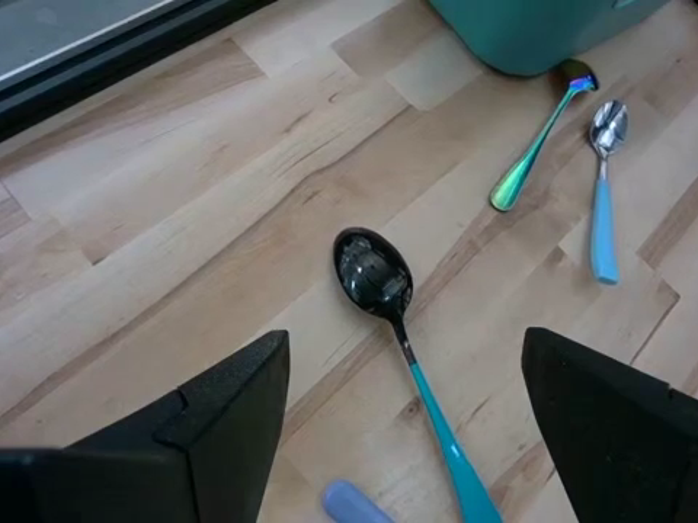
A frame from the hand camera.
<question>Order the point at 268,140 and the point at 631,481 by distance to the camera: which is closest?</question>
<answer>point at 631,481</answer>
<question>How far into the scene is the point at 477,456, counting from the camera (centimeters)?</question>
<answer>26.2</answer>
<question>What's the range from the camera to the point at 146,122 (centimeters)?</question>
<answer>30.1</answer>
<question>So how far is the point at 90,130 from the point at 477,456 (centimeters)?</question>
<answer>30.1</answer>
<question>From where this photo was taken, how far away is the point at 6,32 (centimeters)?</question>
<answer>29.7</answer>
